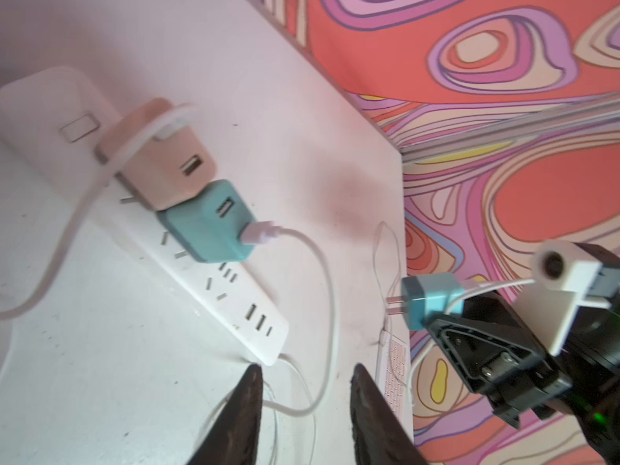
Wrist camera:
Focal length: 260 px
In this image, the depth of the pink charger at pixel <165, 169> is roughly 12.3 cm.
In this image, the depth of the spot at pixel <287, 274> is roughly 28.1 cm.
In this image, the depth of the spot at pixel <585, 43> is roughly 38.0 cm.
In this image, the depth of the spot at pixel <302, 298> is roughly 29.9 cm.
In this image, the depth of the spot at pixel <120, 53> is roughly 16.4 cm.
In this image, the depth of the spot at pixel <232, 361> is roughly 21.8 cm.
